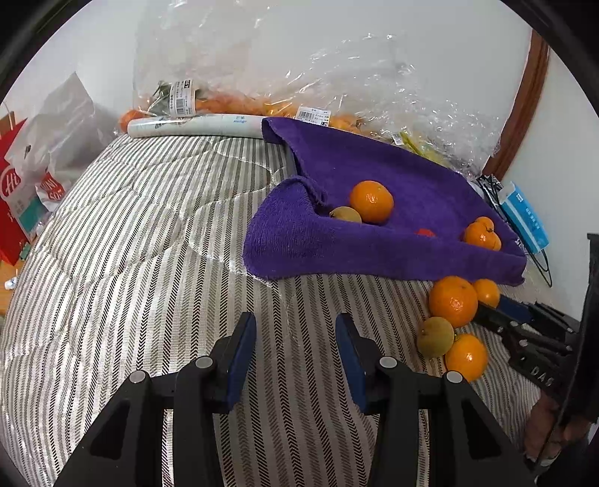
- Euclidean the point at (x=416, y=336)–the white roll @ (x=195, y=126): 343mm
- depth at the point at (x=287, y=254): 142mm
- Euclidean distance the point at (x=360, y=171) to the point at (x=473, y=330): 227mm
- the point at (x=416, y=336) z distance from camera: 142mm
- the white roll @ (x=195, y=126) depth: 253mm
- depth reading for the point at (x=473, y=330): 153mm
- the point at (x=371, y=218) camera range: 192mm
- the point at (x=319, y=273) to the point at (x=287, y=254) dist: 31mm
